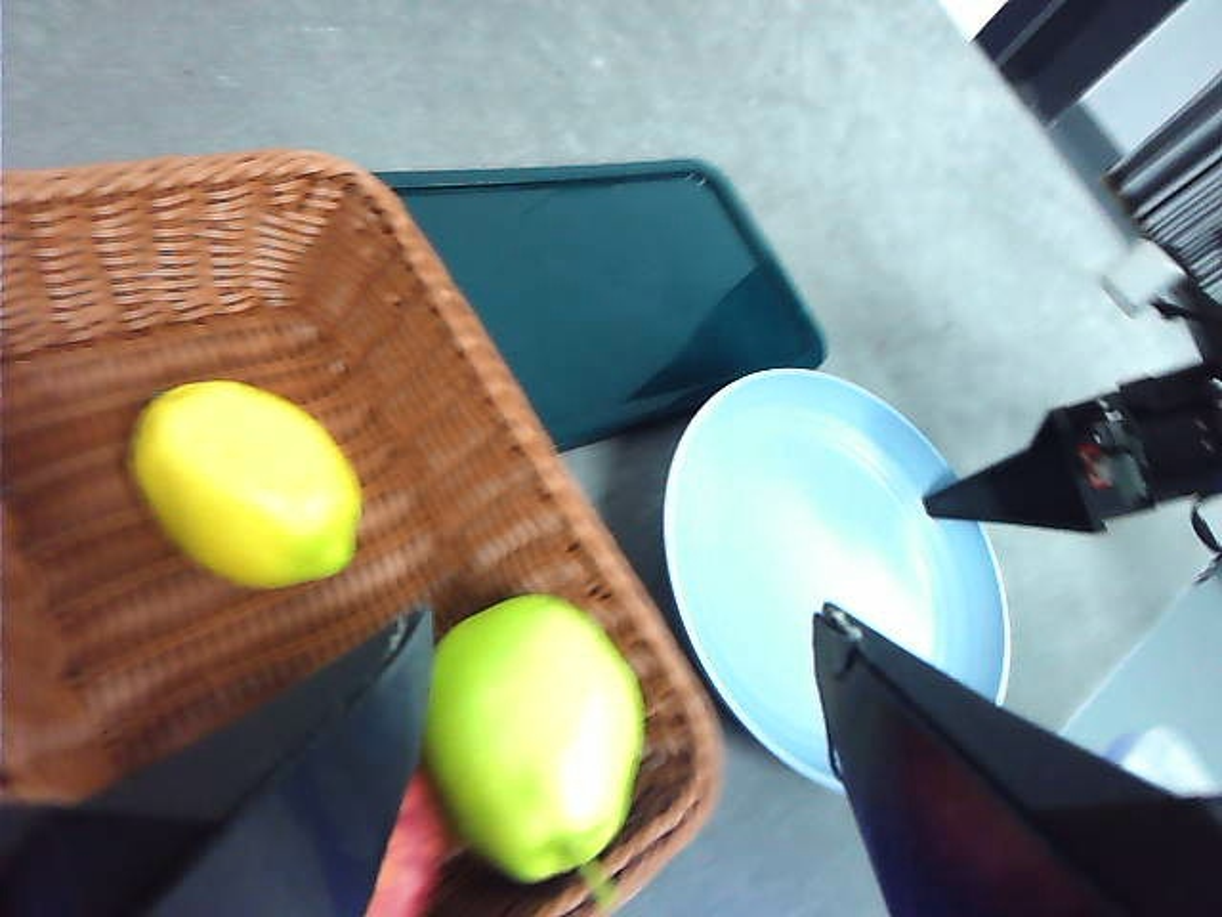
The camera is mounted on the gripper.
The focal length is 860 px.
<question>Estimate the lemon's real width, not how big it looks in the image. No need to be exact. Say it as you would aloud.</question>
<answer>seventy-nine millimetres</answer>
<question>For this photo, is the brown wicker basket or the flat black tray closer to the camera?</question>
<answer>the brown wicker basket</answer>
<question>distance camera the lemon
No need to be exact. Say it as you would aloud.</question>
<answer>two hundred seventy-one millimetres</answer>
